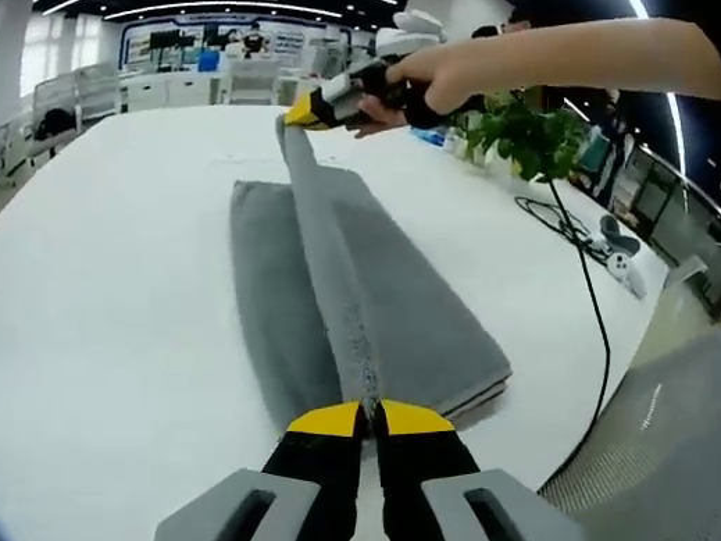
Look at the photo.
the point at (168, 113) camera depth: 28 inches
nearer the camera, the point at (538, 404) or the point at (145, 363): The point at (145, 363)
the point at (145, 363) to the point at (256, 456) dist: 4 inches
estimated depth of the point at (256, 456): 6 inches
